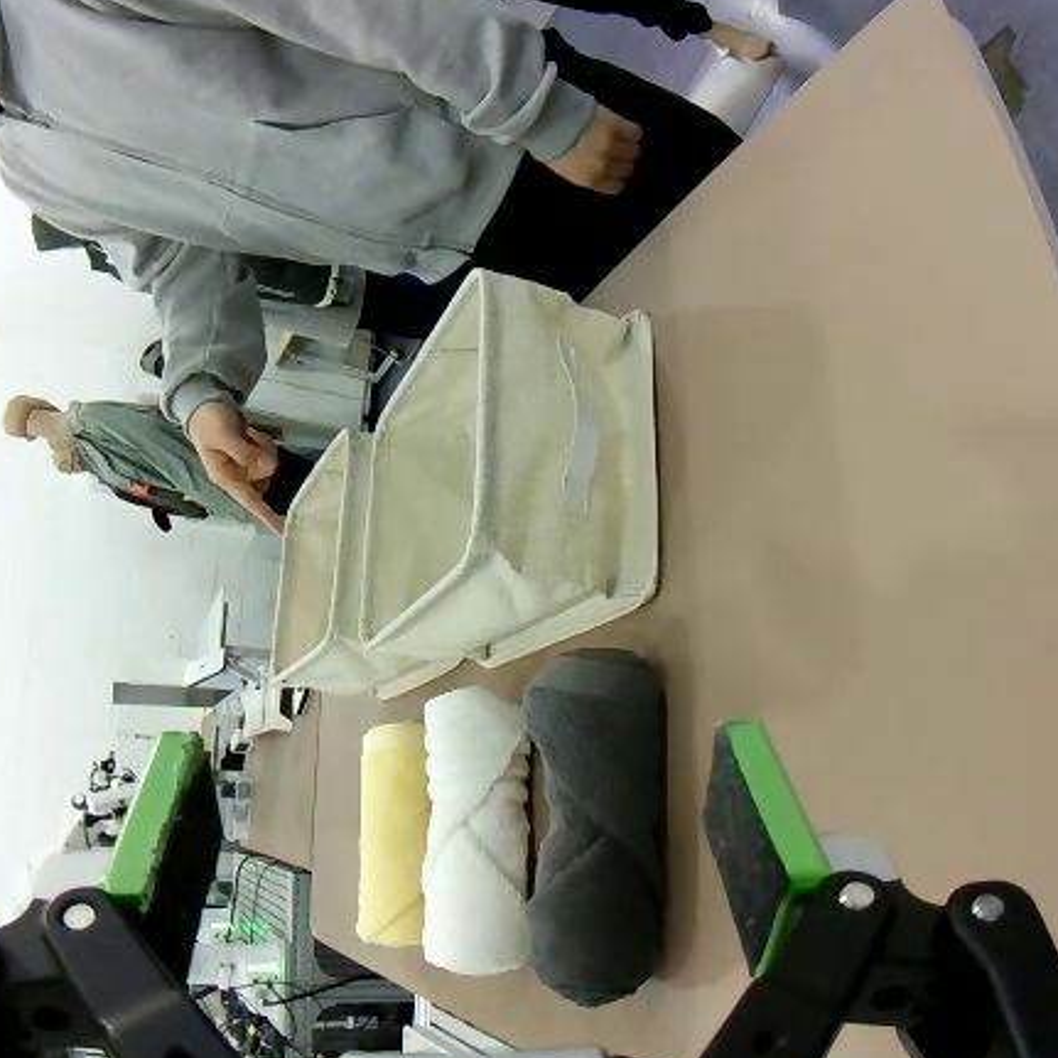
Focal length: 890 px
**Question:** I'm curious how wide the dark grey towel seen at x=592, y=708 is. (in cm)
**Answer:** Maybe 6.7 cm.

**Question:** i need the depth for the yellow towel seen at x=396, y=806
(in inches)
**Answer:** Estimated at 31.3 in.

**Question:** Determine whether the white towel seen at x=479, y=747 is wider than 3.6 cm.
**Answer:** yes

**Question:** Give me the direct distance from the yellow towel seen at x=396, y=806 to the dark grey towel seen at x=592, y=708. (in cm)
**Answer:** It's about 35.8 cm.

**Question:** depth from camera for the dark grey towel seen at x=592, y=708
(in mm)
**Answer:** Close to 508 mm.

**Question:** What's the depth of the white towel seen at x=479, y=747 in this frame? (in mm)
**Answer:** About 641 mm from the camera.

